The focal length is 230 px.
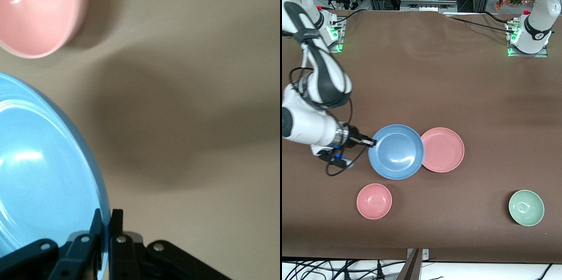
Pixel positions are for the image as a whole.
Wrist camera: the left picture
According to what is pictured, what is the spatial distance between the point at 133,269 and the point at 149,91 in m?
0.229

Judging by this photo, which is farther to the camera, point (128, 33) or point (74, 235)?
point (128, 33)

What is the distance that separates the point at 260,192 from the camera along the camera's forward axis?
1.013 ft

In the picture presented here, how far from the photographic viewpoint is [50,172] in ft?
0.568

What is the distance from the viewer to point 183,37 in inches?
9.85

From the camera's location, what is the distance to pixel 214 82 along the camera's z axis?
0.263 m

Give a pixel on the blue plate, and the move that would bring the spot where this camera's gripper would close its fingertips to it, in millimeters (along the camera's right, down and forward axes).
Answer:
(19, 169), offset (-81, -35, 22)

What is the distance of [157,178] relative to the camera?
1.132 feet

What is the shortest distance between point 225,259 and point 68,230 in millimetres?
309

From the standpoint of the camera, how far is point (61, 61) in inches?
11.89

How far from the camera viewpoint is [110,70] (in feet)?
0.950

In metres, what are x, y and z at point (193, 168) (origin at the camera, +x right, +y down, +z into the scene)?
(0.075, 0.040, 0.320)

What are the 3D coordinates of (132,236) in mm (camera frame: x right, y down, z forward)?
(-4, 57, 131)

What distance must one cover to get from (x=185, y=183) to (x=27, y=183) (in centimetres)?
22.2

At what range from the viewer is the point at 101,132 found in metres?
0.335

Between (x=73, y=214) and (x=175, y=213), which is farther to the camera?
(x=175, y=213)

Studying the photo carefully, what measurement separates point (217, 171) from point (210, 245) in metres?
0.146

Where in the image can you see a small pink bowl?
(30, 23)

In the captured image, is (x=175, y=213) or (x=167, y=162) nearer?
(x=167, y=162)
